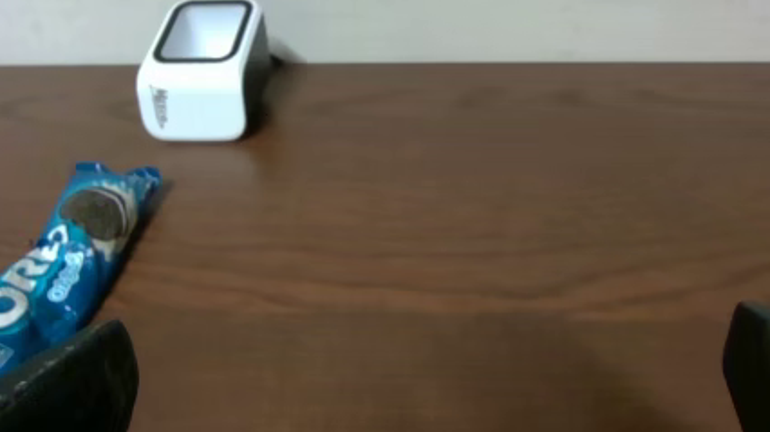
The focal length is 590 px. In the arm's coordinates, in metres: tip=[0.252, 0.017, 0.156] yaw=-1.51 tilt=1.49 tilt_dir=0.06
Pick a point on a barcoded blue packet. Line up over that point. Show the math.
Barcoded blue packet: pixel (38, 300)
Spot straight below the gripper: below the image
Gap right in the image ≈ -0.203 m
Gap up in the image ≈ 0.159 m
Image right, in the arm's axes = (cos(yaw), sin(yaw)) = (cos(-1.51), sin(-1.51)) = (0.061, -0.998)
Image up, in the arm's axes = (-sin(yaw), cos(yaw)) = (0.998, 0.061)
Move = gap right * image right + gap up * image up = -0.203 * (0.061, -0.998) + 0.159 * (0.998, 0.061) = (0.146, 0.212) m
Target = tip + move = (0.252, 0.017) + (0.146, 0.212) = (0.398, 0.229) m
Length of the move = sqrt(0.146^2 + 0.212^2) = 0.257 m
Lined up before moving (within 0.02 m)? 0.257 >= 0.02, so no
